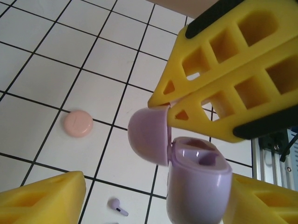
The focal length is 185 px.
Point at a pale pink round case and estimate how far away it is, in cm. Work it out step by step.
Location: (78, 123)
Edge pixels: (63, 129), (91, 118)
Apparent size = √((91 − 63)² + (129 − 118)²) = 30 px
Physical size ≈ 5.0 cm
Distance = focal length × physical size / apparent size = 185 × 5.0 / 30 = 30.8 cm
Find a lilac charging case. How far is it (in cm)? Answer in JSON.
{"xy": [198, 186], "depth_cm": 5.6}
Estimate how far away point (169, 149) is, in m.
0.065
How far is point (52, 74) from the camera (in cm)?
36.4
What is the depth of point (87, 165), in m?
0.310
